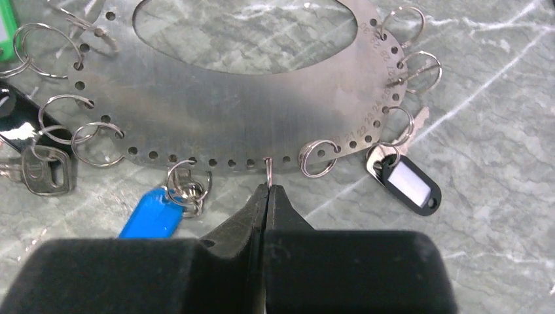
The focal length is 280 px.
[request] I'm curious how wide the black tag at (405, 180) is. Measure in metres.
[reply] 0.022 metres
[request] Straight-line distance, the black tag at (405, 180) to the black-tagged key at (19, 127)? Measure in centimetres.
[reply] 20.1 centimetres
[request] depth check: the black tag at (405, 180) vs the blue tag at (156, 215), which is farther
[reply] the black tag
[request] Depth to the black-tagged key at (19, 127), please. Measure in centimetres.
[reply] 13.1 centimetres
